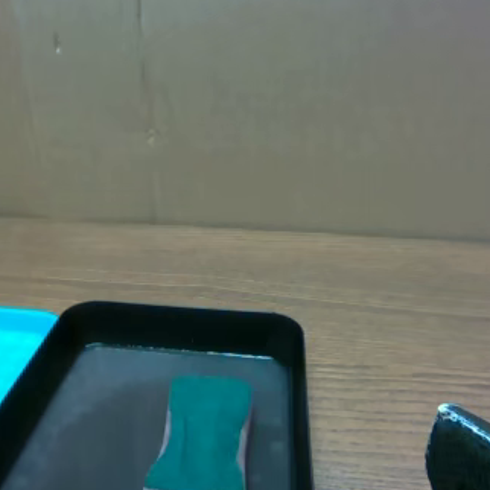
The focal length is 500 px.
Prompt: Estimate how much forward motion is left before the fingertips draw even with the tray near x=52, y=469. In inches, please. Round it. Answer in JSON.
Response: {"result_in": 6}

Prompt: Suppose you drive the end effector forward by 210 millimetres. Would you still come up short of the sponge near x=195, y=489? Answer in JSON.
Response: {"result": false}

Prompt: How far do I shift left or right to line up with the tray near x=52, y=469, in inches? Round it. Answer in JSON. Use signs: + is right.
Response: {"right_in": -3}

